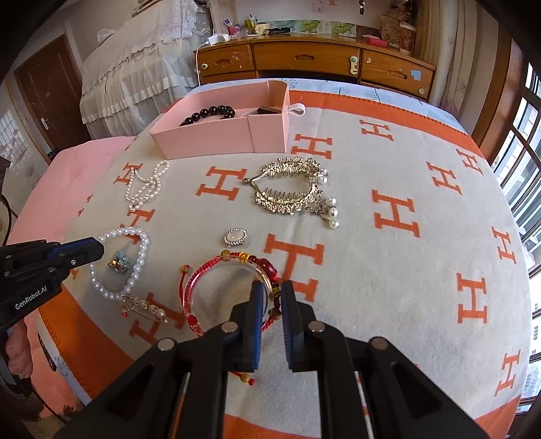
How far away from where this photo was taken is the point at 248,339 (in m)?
0.072

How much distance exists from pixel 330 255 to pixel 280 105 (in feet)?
0.832

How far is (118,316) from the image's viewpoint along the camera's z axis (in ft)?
0.454

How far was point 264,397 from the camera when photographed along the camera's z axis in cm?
10.2

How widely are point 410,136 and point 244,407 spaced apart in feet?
1.180

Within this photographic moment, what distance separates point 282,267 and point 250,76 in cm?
106.5

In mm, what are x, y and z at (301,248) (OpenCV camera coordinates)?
(23, 12, 156)

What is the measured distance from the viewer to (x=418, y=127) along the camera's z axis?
241 millimetres

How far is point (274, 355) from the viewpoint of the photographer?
0.386 ft

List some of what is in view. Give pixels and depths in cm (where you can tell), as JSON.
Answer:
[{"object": "blanket", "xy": [372, 270], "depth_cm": 14.0}, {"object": "red bracelet", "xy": [203, 287]}]

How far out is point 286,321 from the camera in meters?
0.086

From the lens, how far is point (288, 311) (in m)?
0.090

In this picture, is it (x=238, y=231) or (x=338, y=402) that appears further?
(x=238, y=231)

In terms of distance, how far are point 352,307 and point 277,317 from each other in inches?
2.06

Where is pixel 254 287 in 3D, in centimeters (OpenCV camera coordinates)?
(-0.9, 3.0, 11.0)

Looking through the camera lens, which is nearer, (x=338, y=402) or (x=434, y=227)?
(x=338, y=402)

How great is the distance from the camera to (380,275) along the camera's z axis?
13.7 centimetres
